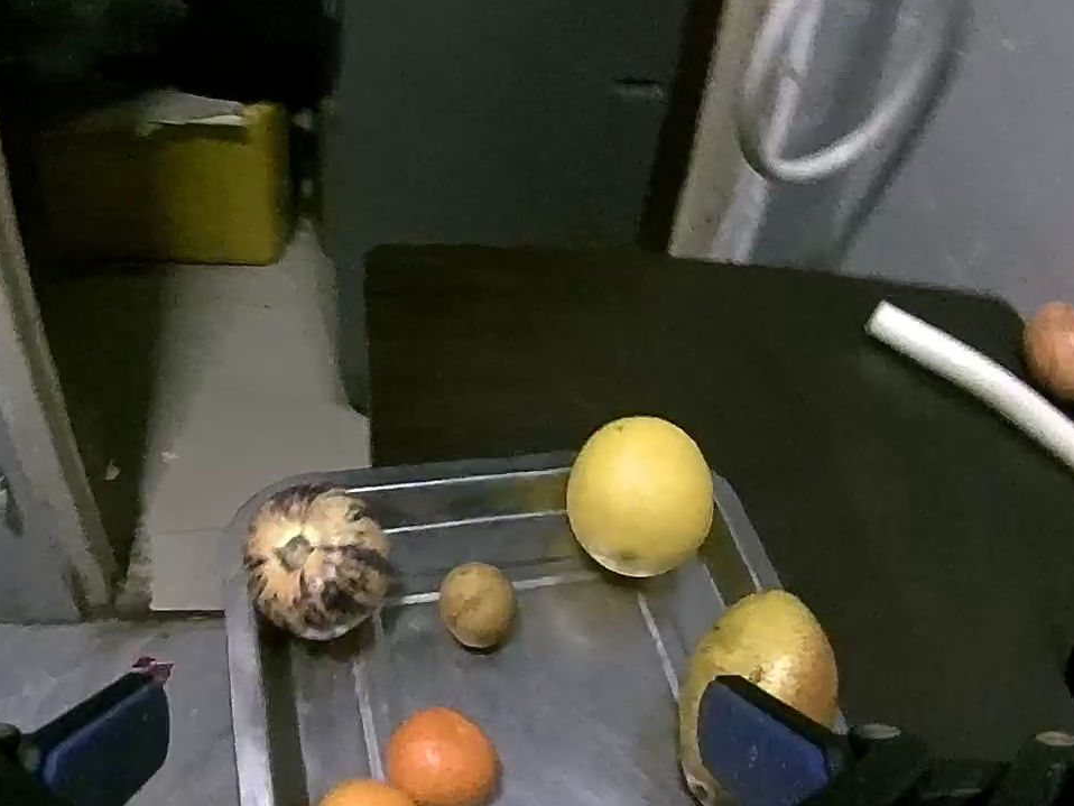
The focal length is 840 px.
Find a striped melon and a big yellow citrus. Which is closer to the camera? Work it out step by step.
Striped melon: pixel (317, 562), depth ~ 26.8 cm
Big yellow citrus: pixel (640, 494), depth ~ 29.6 cm
Comparison: 26.8 < 29.6
Closer: striped melon
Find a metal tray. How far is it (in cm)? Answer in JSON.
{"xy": [747, 550], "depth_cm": 32.1}
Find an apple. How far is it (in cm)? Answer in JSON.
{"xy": [1066, 349], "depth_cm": 41.7}
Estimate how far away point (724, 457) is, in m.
0.378
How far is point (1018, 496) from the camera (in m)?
0.379
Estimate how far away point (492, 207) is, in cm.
117.3
